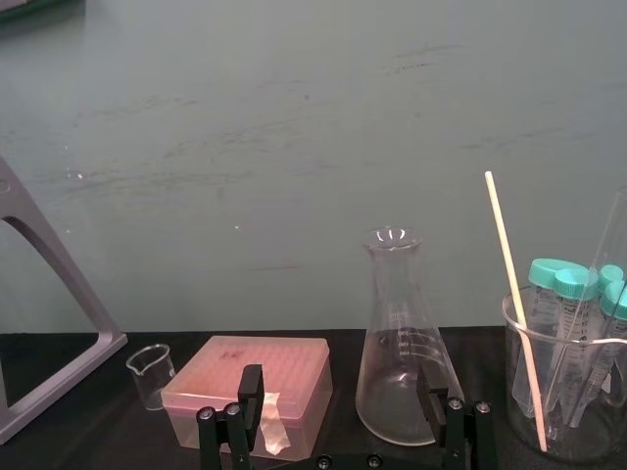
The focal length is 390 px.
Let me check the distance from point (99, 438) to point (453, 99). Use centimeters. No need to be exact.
60 cm
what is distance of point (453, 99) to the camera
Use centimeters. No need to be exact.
57 cm
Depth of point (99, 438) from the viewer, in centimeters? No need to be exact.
34 cm
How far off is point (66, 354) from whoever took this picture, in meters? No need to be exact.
0.49 m
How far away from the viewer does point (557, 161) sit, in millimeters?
567 mm
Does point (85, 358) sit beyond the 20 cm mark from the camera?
Yes
